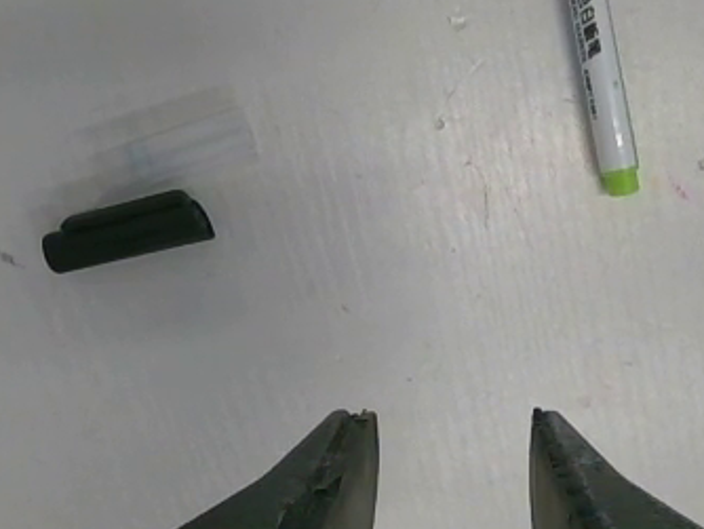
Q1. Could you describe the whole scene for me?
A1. A robot gripper's two dark fingers reach in from the bottom over a pale, lightly scuffed surface. A black pen cap lies on the left, and a white marker with a lime green end is partly in view at the top right. The space between them is mostly empty.

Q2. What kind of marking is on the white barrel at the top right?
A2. Dark printed lettering

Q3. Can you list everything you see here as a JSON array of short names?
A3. ["black pen cap", "white marker with a lime green end", "two dark gripper fingers", "pale surface"]

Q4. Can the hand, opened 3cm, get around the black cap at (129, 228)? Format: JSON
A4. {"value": true}

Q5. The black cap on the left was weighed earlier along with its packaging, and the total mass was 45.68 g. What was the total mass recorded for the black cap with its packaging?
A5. The recorded total mass was 45.68 g.

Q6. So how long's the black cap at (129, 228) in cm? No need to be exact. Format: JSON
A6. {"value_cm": 4}

